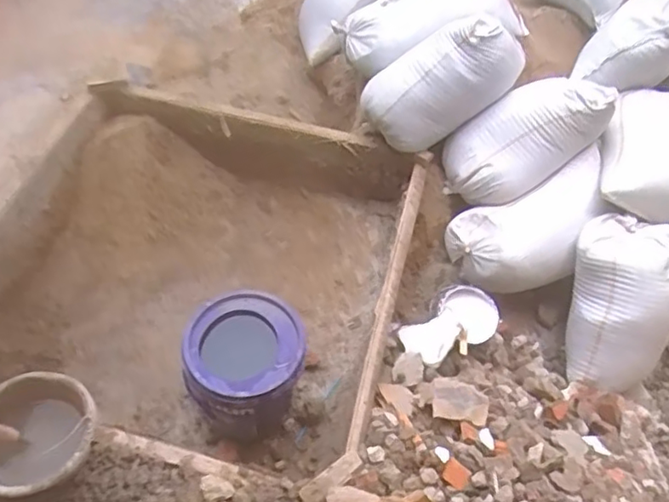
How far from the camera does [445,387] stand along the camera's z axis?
58.81 inches

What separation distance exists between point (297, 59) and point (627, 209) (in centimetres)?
123.9

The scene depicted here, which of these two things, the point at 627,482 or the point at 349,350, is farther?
the point at 349,350

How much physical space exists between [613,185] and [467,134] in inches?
16.77

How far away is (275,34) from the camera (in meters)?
2.377

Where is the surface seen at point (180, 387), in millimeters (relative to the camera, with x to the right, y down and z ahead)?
(-430, 380, 1701)

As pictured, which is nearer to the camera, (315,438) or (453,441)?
(453,441)

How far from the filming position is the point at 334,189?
80.35 inches

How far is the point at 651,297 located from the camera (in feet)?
5.282

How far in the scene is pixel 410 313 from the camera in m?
1.922

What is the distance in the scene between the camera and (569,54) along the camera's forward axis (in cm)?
197.5

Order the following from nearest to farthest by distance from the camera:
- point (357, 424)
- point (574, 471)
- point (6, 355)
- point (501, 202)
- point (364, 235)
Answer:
point (574, 471), point (357, 424), point (6, 355), point (501, 202), point (364, 235)

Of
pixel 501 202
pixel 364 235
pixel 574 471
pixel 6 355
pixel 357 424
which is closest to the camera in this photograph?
pixel 574 471

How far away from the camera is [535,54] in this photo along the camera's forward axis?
1.966m

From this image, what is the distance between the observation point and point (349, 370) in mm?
1776

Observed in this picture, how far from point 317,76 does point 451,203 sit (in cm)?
70.1

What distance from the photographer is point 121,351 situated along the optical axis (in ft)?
5.742

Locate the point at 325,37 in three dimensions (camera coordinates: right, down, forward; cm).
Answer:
(-3.1, -75.3, 215.2)

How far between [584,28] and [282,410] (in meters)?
1.509

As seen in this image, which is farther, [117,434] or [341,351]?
[341,351]

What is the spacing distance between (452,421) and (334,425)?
1.241 feet

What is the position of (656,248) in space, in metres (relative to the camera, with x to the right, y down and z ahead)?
(0.863, -0.006, 1.638)

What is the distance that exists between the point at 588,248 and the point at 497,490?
763 mm
